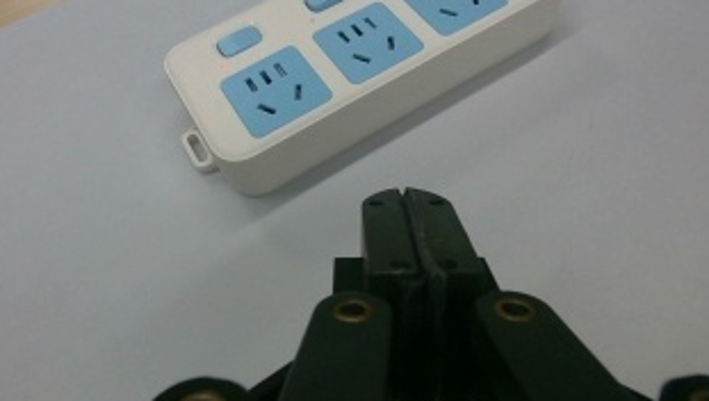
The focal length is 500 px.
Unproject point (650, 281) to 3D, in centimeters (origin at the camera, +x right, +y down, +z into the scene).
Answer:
(10.7, 2.9, 17.5)

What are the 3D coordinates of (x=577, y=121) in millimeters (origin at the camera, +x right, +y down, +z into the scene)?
(96, -34, 210)

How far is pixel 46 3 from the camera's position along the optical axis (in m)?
0.309

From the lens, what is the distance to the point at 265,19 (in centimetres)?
21.0

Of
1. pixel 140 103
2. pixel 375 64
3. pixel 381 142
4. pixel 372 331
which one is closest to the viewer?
pixel 372 331

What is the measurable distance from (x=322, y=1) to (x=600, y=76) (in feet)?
0.420

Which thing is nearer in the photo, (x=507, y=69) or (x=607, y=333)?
(x=607, y=333)

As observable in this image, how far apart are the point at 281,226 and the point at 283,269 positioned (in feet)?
0.060

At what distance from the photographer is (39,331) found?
186 mm

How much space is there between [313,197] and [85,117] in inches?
4.71

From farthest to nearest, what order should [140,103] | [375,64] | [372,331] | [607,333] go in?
[140,103] > [375,64] > [607,333] > [372,331]

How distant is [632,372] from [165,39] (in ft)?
0.824

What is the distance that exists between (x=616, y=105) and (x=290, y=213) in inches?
5.81

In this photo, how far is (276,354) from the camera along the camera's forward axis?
0.175 m

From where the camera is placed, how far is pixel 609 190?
193 millimetres

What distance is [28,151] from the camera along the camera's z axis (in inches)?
8.92

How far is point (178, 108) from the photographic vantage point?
9.08 inches

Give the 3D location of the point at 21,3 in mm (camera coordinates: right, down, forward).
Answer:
(-210, -124, 312)

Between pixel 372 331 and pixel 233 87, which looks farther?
pixel 233 87

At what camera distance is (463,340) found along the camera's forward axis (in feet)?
0.260

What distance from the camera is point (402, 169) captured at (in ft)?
0.674

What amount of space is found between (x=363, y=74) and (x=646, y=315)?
133mm
